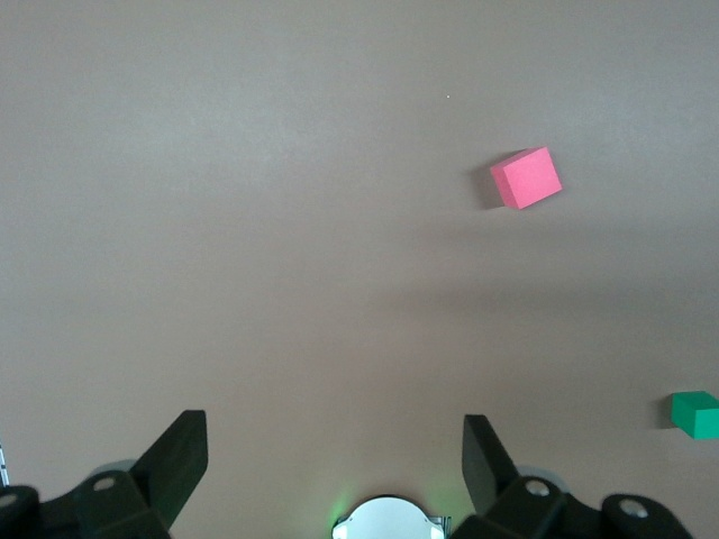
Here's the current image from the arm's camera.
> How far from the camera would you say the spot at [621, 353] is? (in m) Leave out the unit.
0.666
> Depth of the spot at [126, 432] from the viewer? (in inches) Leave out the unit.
28.1
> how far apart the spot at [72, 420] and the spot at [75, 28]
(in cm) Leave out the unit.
59.2
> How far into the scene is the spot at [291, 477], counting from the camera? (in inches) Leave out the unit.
28.6
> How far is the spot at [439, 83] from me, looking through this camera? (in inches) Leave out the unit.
22.9
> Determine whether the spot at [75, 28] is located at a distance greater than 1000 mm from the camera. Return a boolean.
false
